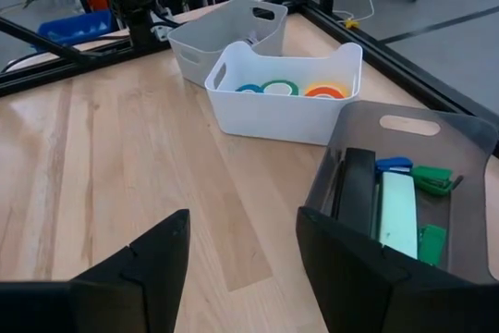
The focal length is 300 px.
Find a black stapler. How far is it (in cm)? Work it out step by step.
Pixel: (357, 193)
Edge pixels: (335, 191), (374, 193)
Apparent size = sqrt((374 - 335)**2 + (193 - 191)**2) = 39 px
Actual size ~ 3.6 cm
Distance = focal length * actual size / apparent size = 300 * 3.6 / 39 = 27.7 cm
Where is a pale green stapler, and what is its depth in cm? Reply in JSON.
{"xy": [398, 217], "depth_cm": 26.0}
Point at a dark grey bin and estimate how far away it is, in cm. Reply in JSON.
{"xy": [471, 147], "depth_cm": 29.1}
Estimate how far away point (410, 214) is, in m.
0.264
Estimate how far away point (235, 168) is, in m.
0.403
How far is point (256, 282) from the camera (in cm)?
29.8
